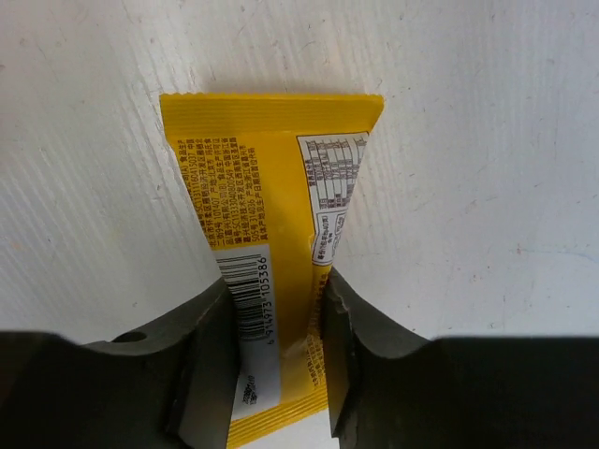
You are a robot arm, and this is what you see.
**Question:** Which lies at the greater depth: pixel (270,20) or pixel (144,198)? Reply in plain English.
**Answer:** Pixel (144,198) is further away.

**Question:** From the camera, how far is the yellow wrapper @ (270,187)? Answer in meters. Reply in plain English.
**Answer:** Maybe 0.113 meters.

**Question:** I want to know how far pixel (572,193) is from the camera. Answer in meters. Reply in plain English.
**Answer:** Somewhere near 0.146 meters.

